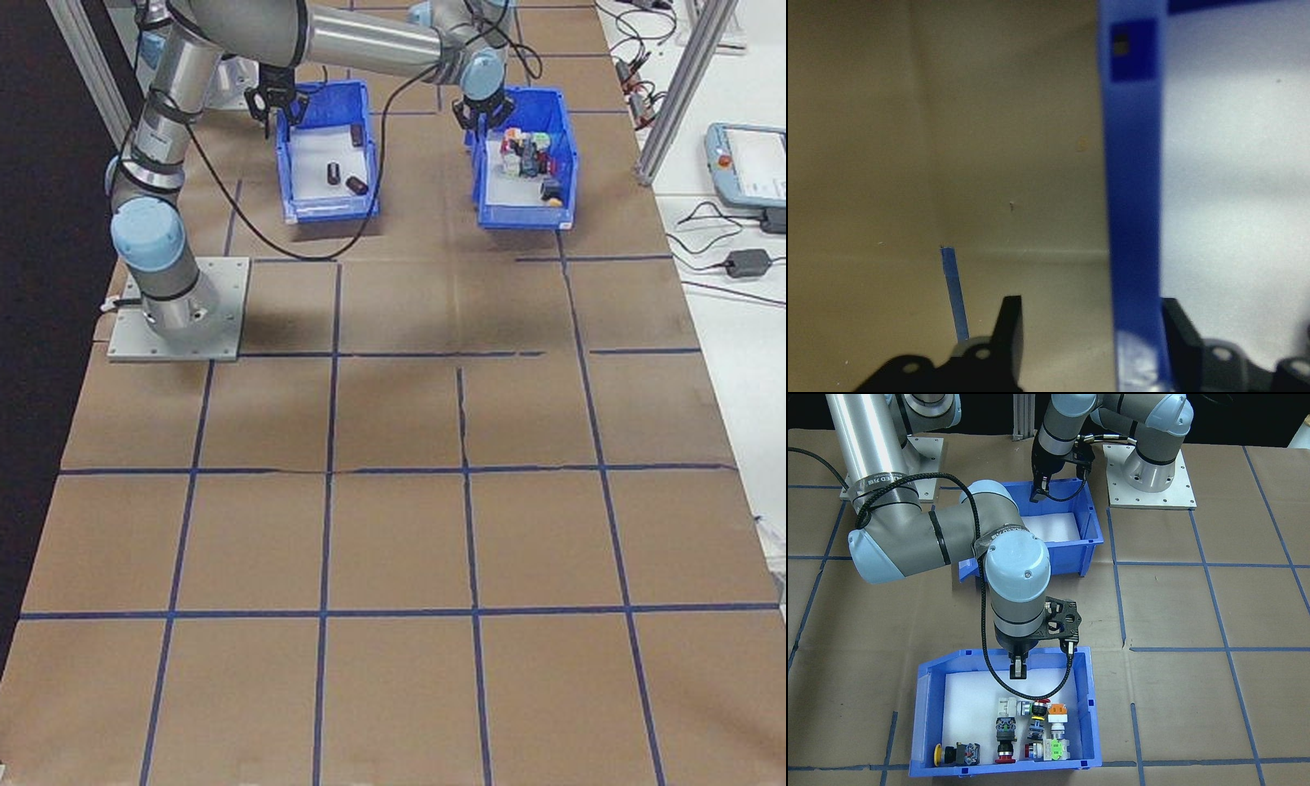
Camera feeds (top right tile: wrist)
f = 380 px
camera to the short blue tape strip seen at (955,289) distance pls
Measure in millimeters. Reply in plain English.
Along the camera's viewing axis, the short blue tape strip seen at (955,289) is 263 mm out.
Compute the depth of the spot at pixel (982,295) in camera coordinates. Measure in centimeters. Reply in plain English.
The range from the camera to the spot at pixel (982,295) is 26.2 cm.
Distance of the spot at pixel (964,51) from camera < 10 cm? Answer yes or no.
no
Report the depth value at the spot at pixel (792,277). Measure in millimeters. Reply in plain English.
The spot at pixel (792,277) sits 282 mm from the camera.
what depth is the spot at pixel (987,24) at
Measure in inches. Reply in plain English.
Looking through the camera, the spot at pixel (987,24) is about 7.8 in away.
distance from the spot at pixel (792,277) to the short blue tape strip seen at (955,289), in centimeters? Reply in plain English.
The vector from the spot at pixel (792,277) to the short blue tape strip seen at (955,289) has a length of 12.9 cm.
